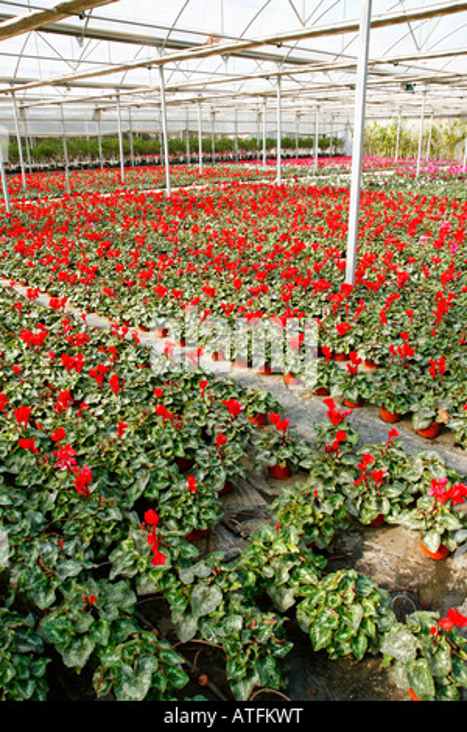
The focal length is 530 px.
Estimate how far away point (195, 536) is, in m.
3.031
